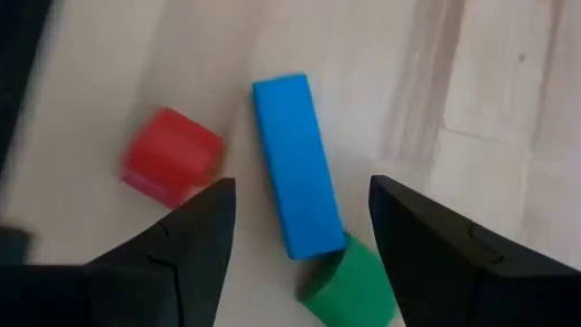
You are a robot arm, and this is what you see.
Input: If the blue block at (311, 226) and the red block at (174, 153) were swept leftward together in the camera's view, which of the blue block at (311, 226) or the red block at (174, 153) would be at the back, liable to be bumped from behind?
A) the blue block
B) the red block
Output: A) the blue block
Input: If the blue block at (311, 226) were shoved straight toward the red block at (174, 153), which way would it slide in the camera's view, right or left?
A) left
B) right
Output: A) left
